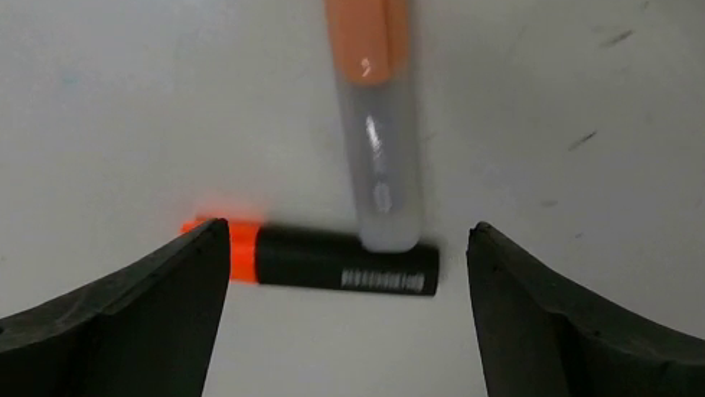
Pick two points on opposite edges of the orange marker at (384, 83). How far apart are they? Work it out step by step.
Actual size ≈ 2.4 cm
Endpoints: (339, 91), (410, 80)
Size in pixels = √((410 - 339)² + (91 - 80)²) = 72 px
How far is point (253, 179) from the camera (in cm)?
22.1
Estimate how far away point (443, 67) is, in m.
0.184
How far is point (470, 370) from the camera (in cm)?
26.9
